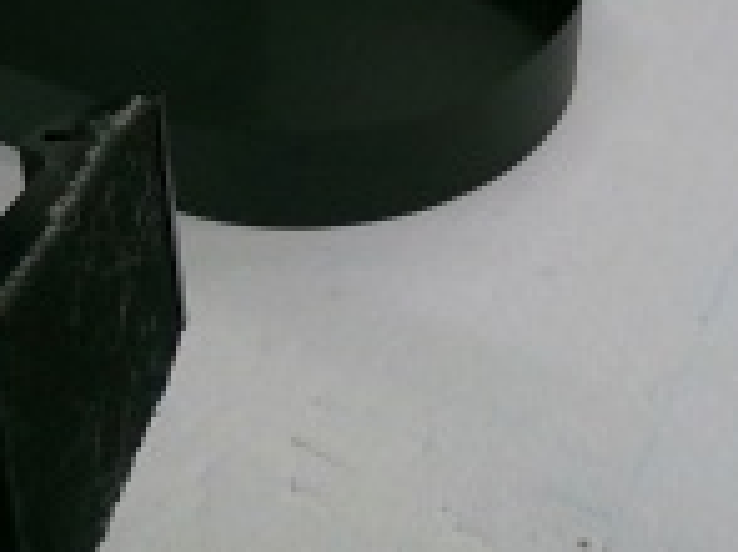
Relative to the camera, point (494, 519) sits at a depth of 20.8 cm.
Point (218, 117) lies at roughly 30.4 cm from the camera.
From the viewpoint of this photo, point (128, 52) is 33.2 cm away.
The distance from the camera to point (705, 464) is 21.3 cm.
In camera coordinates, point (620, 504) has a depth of 20.8 cm.
